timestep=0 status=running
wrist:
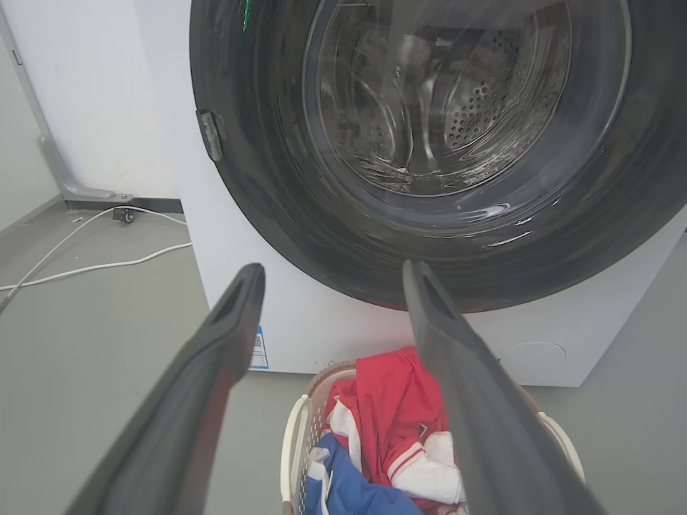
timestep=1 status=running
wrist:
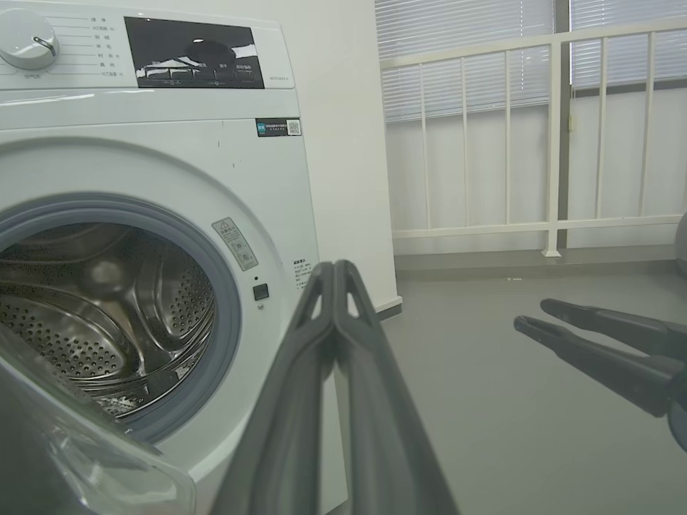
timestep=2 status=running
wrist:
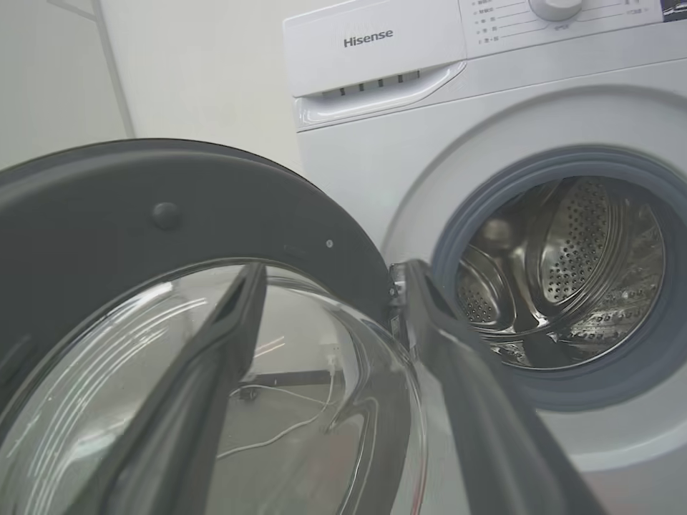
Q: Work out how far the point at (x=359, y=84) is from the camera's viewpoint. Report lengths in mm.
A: ~403 millimeters
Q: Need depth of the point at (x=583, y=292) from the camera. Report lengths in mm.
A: ~747 millimeters
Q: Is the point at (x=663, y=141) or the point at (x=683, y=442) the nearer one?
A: The point at (x=663, y=141)
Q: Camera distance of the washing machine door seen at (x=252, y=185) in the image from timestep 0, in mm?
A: ~367 millimeters
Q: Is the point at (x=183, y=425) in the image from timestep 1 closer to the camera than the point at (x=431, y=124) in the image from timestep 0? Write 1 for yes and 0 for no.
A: 0
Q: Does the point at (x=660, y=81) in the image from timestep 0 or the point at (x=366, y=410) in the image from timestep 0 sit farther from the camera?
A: The point at (x=366, y=410) in the image from timestep 0
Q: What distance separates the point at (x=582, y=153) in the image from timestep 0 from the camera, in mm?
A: ~358 millimeters
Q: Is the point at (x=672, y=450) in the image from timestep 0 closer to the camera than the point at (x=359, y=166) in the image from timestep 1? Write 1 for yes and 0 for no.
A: 1
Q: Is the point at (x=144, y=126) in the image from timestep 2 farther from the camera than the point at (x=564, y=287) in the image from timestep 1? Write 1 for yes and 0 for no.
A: 0
